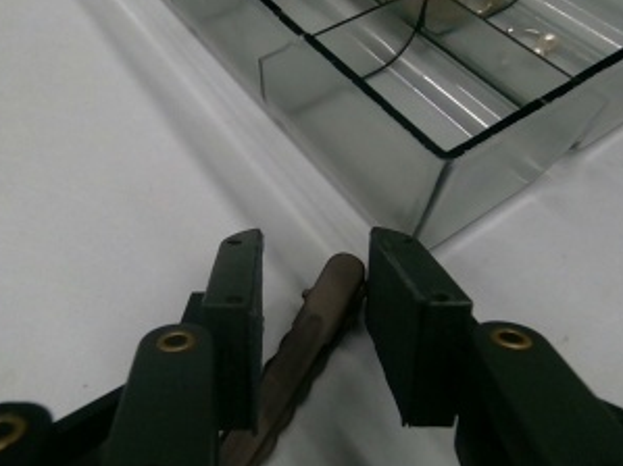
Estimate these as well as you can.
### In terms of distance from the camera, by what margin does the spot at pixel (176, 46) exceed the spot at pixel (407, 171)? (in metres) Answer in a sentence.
The difference in camera distance, the spot at pixel (176, 46) minus the spot at pixel (407, 171), is 0.071 m.

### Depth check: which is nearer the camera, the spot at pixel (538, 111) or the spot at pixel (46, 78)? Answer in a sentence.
The spot at pixel (538, 111) and the spot at pixel (46, 78) differ in depth, and the closer of them is the spot at pixel (538, 111).

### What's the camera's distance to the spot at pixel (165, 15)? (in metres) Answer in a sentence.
The spot at pixel (165, 15) lies at roughly 0.169 m from the camera.

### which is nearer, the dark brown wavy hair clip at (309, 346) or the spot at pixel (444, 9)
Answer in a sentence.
Comparing how far the dark brown wavy hair clip at (309, 346) and the spot at pixel (444, 9) are from the camera, the nearer is the dark brown wavy hair clip at (309, 346).

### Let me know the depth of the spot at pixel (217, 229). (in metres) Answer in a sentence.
From where the picture was taken, the spot at pixel (217, 229) is about 0.121 m away.

